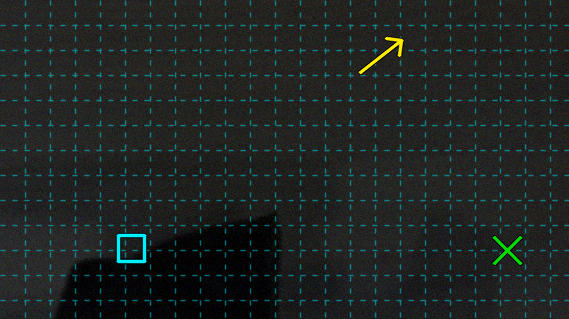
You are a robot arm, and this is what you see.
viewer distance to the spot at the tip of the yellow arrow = 38 cm
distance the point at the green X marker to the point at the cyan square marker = 18 cm
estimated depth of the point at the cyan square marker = 35 cm
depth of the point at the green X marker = 38 cm
